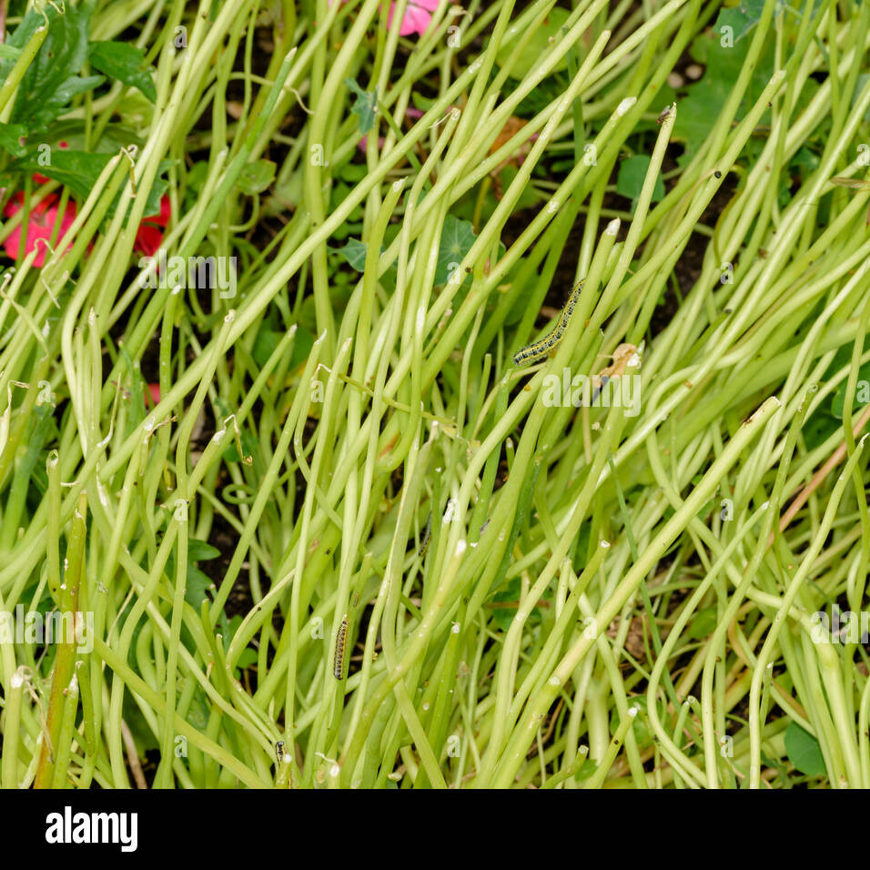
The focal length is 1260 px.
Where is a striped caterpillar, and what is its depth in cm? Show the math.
Location: (549, 337)
Edge pixels: (524, 365), (582, 282)
Apparent span = sqrt((582 - 524)**2 + (365 - 282)**2) = 101 px
Real span ~ 3.5 cm
Distance from the camera = focal length * real span / apparent span = 1260 * 3.5 / 101 = 43.7 cm
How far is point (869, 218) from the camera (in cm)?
46.6
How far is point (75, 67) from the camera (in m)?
0.467
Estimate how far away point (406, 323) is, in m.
0.432
